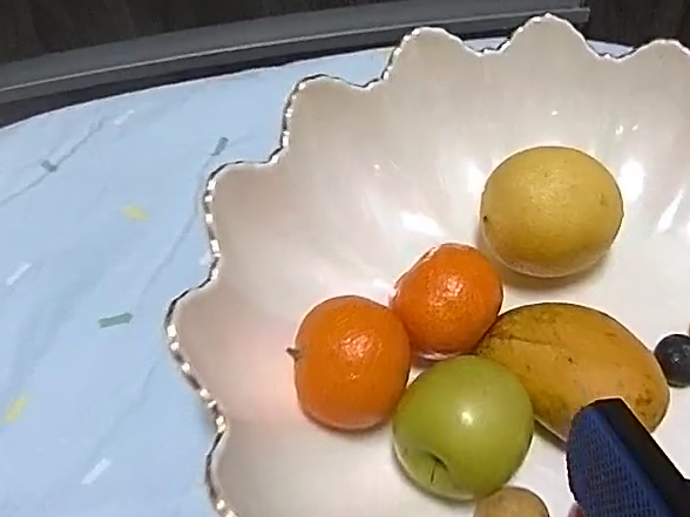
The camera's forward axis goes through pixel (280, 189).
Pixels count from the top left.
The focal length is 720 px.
(1) in camera coordinates (x right, y down, z forward), what is the position of the blueberry? use cm.
Solution: (16.1, 6.3, 25.0)
